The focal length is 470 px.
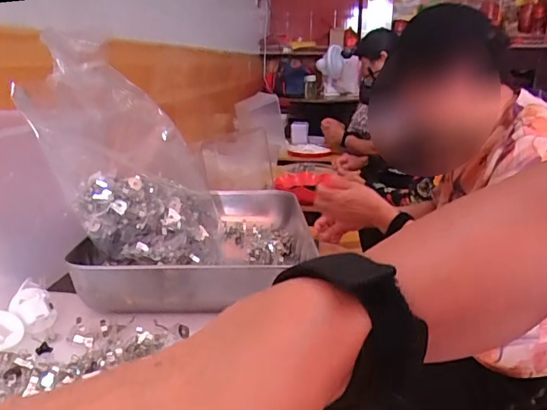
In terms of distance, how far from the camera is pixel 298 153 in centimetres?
244.1

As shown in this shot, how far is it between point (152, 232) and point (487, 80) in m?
0.774

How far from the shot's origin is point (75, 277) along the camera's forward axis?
0.350m

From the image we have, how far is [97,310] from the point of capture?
0.365 meters

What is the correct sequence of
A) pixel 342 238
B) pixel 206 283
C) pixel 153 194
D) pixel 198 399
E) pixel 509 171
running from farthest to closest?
pixel 342 238 → pixel 509 171 → pixel 153 194 → pixel 206 283 → pixel 198 399

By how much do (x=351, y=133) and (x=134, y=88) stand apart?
6.776 feet

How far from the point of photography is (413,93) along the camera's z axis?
3.198ft

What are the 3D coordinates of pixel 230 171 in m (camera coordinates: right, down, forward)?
(-0.147, -0.115, 1.607)

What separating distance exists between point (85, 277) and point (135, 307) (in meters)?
0.044

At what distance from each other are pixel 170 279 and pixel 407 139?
119.7 cm

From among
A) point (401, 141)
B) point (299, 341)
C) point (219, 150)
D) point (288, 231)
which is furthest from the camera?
point (219, 150)

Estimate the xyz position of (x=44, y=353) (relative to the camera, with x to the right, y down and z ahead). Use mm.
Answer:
(-152, 99, 317)

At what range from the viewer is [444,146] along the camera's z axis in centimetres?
115.3

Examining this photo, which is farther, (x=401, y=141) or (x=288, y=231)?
(x=401, y=141)

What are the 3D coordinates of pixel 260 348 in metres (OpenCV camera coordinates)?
(-0.004, 0.043, 0.141)

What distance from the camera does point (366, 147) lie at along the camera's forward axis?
244.0 cm

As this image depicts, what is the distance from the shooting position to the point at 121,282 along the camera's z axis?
1.143 ft

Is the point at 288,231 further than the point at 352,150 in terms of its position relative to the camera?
No

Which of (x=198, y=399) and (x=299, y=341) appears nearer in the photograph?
(x=198, y=399)

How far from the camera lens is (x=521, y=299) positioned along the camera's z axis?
0.218m

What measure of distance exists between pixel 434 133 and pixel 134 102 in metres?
0.821

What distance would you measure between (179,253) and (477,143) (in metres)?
0.921

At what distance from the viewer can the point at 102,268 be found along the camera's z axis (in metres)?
0.340
